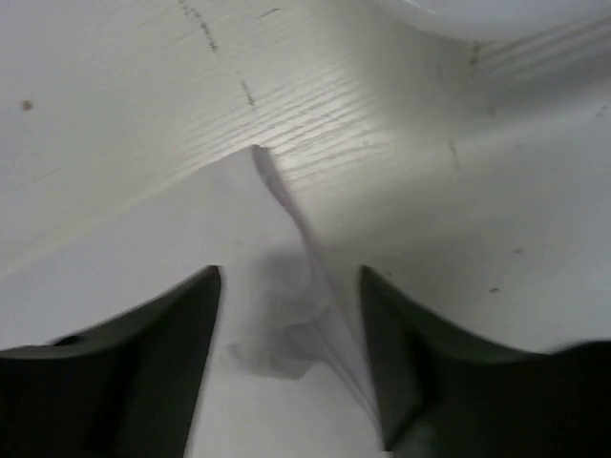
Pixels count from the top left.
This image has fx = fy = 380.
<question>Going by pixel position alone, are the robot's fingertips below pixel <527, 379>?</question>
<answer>no</answer>
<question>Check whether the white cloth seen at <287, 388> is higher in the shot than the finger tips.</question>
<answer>no</answer>
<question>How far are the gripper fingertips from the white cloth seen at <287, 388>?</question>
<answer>about 9.2 cm</answer>
